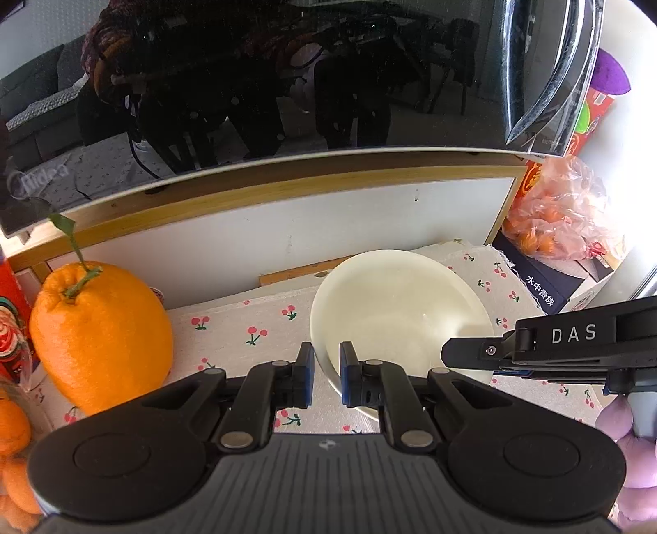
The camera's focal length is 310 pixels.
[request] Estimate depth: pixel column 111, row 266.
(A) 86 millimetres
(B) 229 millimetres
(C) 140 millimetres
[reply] C
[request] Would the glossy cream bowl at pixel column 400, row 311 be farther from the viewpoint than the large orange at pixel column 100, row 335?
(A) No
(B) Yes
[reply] B
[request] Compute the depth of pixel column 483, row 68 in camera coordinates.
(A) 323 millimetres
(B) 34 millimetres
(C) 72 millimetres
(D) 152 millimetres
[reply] D
